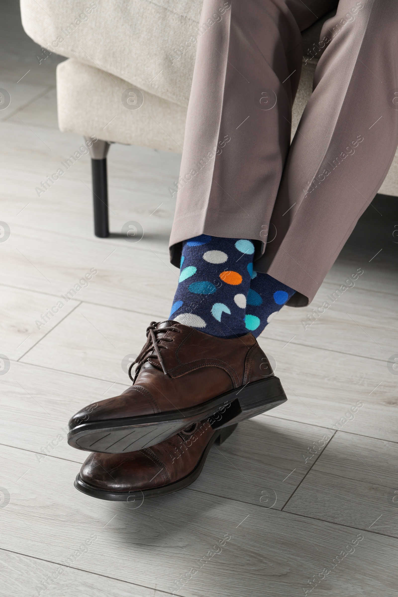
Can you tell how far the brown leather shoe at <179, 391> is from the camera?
108.8 cm

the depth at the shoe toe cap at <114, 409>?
104.4 cm

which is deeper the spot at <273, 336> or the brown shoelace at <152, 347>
The spot at <273, 336>

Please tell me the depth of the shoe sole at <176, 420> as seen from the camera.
106.9 cm

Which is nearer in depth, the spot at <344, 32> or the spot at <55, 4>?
The spot at <344, 32>

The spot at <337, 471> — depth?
121.4 cm

